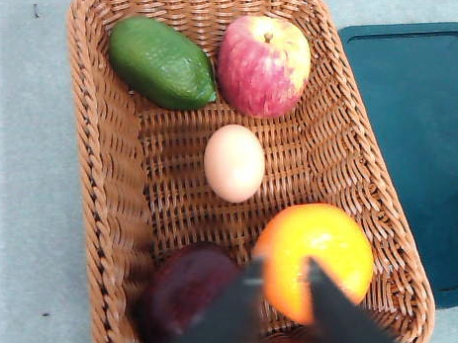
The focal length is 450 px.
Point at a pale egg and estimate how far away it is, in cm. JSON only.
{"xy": [234, 163], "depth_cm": 30.8}
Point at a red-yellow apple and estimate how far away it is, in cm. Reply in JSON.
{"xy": [264, 66], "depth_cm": 31.4}
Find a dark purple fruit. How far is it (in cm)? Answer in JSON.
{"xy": [185, 292], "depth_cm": 24.6}
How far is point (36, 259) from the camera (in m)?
0.302
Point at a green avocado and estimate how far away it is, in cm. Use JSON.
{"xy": [162, 63], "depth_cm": 31.7}
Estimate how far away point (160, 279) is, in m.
0.253
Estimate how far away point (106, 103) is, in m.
0.307
